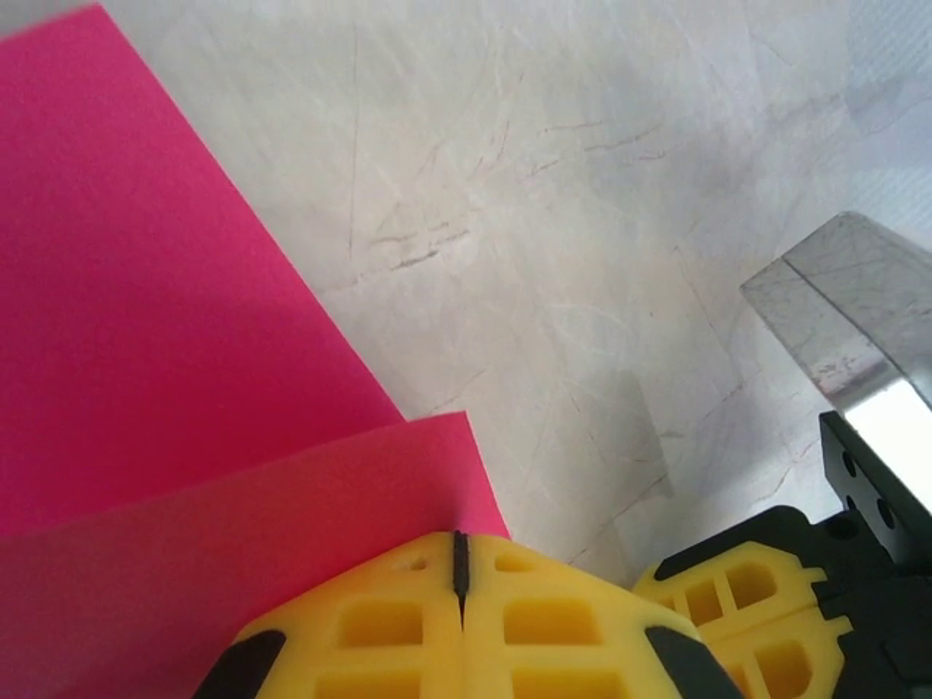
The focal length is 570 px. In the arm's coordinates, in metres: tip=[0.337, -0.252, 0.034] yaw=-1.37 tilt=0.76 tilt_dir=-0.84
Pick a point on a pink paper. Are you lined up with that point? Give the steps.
Pink paper: at (172, 360)
Where the gripper would land if lowered vertically: (407, 537)
Offset right in the picture ≈ -0.039 m
Offset up in the picture ≈ 0.036 m
Picture right, in the arm's axes = (cos(yaw), sin(yaw)) = (cos(-1.37), sin(-1.37)) = (0.199, -0.980)
Picture up, in the arm's axes = (-sin(yaw), cos(yaw)) = (0.980, 0.199)
Move = offset right * picture right + offset up * picture up = -0.039 * (0.199, -0.980) + 0.036 * (0.980, 0.199) = (0.028, 0.045) m
New position = tip + move = (0.337, -0.252) + (0.028, 0.045) = (0.365, -0.207) m
Length of the move = sqrt(0.028^2 + 0.045^2) = 0.053 m
Lined up (within 0.02 m)? 0.053 >= 0.02, so no
